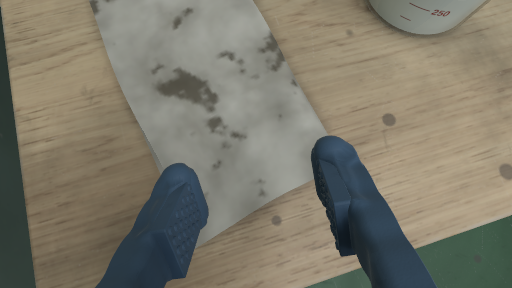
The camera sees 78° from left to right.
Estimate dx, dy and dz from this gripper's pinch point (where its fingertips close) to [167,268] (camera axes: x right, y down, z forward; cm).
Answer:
(-3.0, 2.5, -2.9)

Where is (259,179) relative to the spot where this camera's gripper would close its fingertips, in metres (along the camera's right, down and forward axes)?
(0.002, 0.010, 0.103)

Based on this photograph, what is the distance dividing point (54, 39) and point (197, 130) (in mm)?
146

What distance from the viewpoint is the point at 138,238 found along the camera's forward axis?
3.95 inches

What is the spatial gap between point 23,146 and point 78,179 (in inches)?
2.00

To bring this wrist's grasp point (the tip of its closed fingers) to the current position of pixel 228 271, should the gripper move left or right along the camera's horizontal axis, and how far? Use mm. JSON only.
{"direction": "left", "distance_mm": 20}

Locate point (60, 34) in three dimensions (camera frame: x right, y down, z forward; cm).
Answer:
(-16.4, -9.2, 26.7)

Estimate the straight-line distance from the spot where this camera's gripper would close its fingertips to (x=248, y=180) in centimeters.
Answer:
10.4

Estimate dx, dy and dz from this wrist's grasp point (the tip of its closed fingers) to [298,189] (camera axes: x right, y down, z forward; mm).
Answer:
(31, 18, 105)

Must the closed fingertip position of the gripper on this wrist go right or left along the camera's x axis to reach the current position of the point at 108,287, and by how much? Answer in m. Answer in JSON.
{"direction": "left", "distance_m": 0.040}

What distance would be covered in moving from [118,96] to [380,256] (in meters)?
0.236

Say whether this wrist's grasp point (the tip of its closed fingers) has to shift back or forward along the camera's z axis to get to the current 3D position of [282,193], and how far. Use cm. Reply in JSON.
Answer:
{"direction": "forward", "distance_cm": 9.9}

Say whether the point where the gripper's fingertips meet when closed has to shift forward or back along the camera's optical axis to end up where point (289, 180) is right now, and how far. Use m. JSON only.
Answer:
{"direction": "forward", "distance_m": 0.103}

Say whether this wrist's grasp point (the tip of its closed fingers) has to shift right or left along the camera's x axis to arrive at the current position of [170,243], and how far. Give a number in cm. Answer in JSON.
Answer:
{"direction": "left", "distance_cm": 2.8}

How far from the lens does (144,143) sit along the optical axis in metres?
0.245

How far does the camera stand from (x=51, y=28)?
0.881 ft

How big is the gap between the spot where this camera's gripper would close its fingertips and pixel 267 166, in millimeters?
107

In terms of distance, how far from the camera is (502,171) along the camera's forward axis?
9.82 inches

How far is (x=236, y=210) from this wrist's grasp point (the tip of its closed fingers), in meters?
0.103

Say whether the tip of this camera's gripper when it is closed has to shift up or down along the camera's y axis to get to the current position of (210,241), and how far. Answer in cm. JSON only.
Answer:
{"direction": "down", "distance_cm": 5.4}
